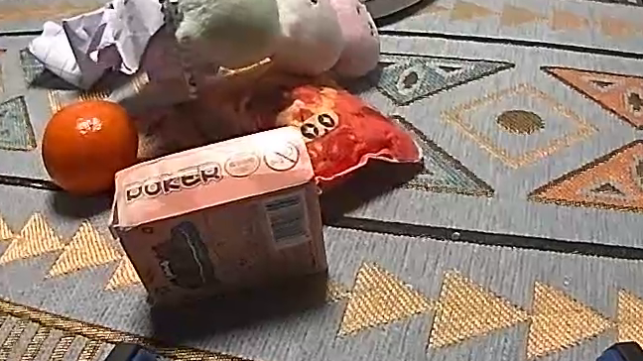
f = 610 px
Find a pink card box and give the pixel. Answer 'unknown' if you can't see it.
(219, 214)
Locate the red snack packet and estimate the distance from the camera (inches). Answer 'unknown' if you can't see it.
(356, 137), 8.4 inches
